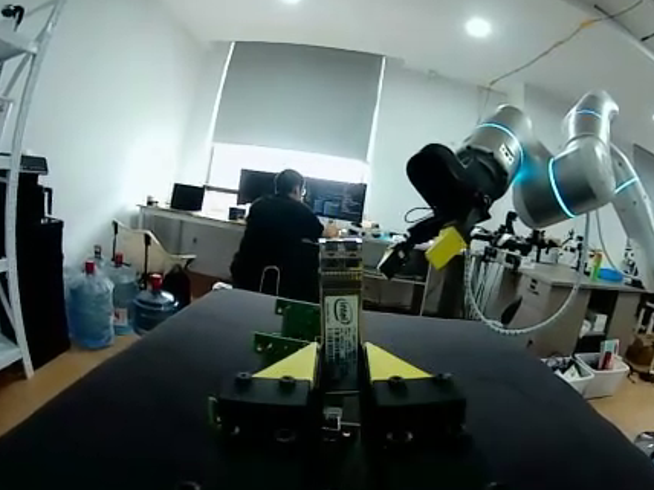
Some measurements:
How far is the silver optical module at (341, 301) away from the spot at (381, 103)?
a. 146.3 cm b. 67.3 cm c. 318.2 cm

c.

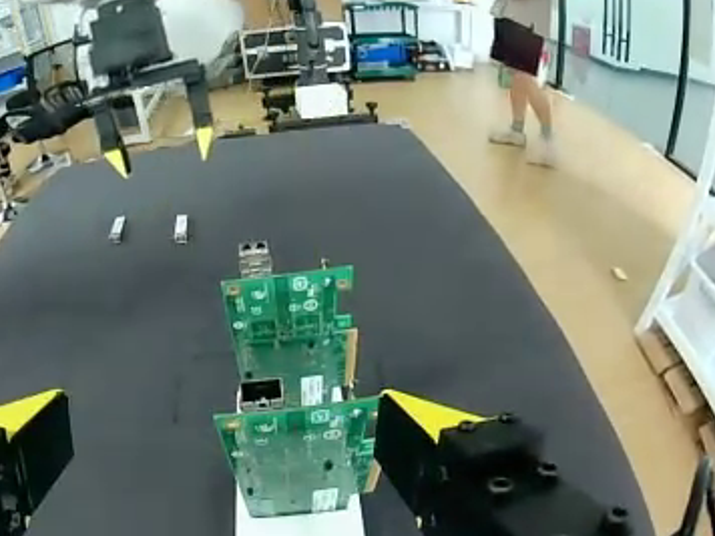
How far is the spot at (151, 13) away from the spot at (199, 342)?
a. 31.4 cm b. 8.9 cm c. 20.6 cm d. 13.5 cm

a.

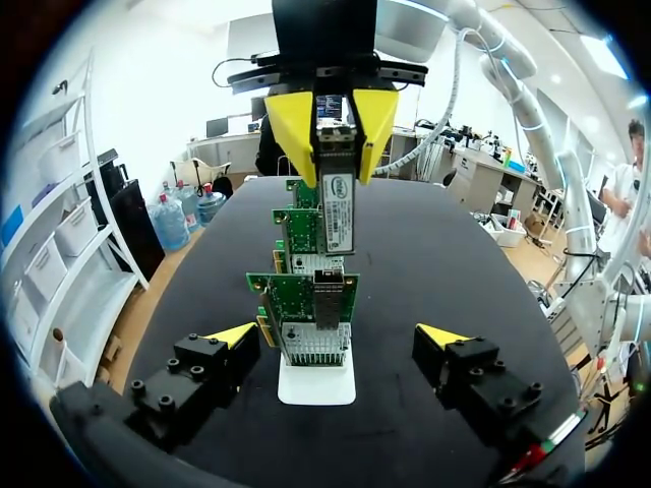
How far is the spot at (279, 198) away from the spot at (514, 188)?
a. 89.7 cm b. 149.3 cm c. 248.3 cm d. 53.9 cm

c.

